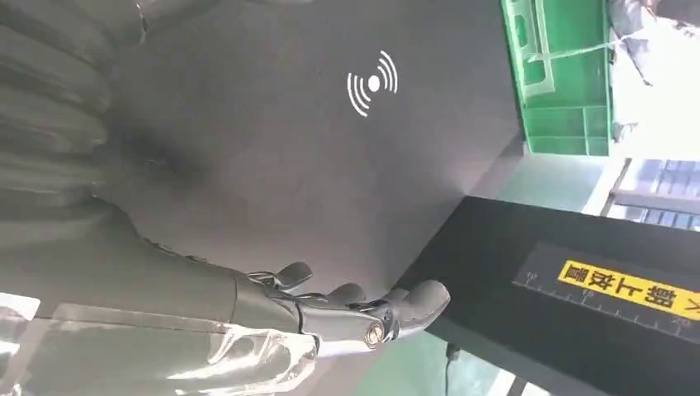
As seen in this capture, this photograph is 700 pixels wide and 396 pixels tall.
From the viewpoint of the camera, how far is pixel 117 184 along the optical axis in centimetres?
17.5

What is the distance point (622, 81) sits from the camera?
1.048 feet

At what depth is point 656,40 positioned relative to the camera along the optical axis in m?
0.283

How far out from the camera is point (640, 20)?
0.280 meters

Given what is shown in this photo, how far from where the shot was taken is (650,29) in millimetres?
280
